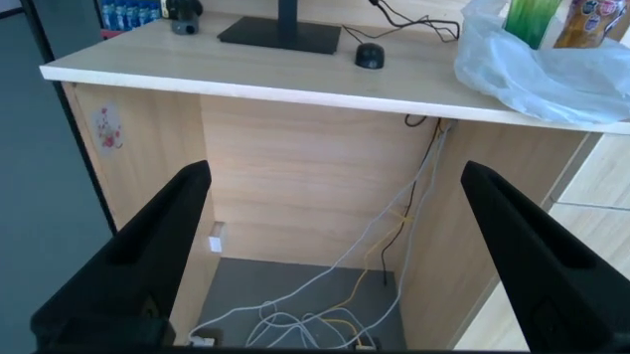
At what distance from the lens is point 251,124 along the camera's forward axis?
37.57 inches

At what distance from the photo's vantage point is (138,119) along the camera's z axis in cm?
64.7

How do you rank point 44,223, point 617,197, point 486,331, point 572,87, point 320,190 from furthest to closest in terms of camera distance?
point 44,223 > point 320,190 > point 486,331 > point 617,197 > point 572,87

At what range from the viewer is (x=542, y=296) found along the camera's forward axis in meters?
0.083

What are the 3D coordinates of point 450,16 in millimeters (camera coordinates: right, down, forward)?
(347, -410, 821)

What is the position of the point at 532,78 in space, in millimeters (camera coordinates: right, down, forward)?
(278, -126, 409)

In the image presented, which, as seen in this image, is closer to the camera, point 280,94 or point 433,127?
point 280,94

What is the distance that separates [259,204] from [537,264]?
1.088 metres

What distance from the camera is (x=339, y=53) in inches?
23.99

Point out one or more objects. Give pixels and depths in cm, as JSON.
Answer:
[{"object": "bag", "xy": [544, 64], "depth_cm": 40.1}]

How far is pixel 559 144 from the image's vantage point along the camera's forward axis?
1.740 feet

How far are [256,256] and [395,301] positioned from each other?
0.572 m

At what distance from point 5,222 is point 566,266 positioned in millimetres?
1959

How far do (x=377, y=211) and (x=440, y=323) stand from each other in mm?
404

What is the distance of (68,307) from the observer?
66mm

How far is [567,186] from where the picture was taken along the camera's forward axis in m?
0.519

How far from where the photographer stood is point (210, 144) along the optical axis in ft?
3.276

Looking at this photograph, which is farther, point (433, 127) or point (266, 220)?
point (266, 220)
